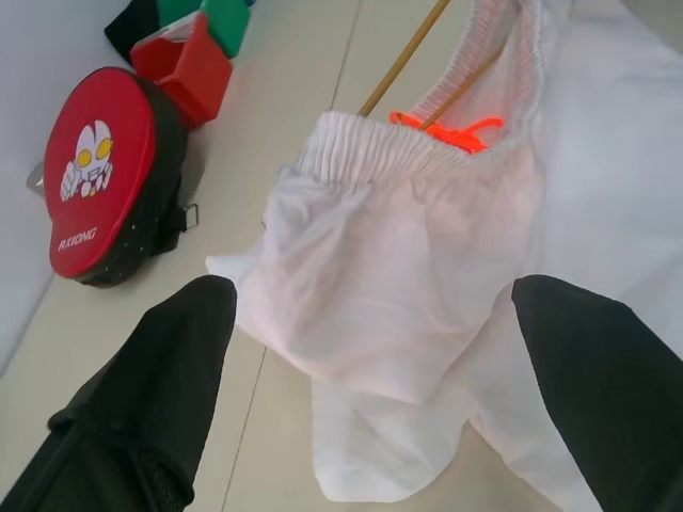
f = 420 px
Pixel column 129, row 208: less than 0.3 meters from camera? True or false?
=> false
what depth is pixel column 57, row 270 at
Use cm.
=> Somewhere near 43.5 centimeters.
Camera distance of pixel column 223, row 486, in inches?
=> 11.8 inches from the camera.
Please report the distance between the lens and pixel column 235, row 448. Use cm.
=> I'd estimate 30.9 centimeters.
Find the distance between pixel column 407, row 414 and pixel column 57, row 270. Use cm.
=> That's roughly 38.7 centimeters.
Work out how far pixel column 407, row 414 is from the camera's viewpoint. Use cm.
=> Approximately 25.7 centimeters.
